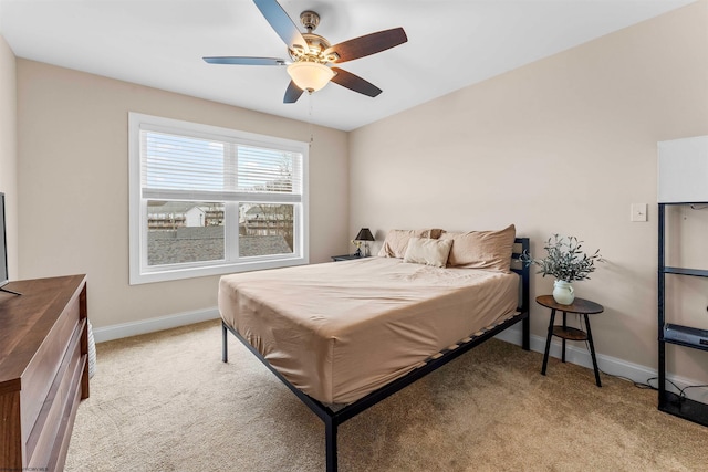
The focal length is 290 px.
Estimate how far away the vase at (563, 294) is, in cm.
223.6
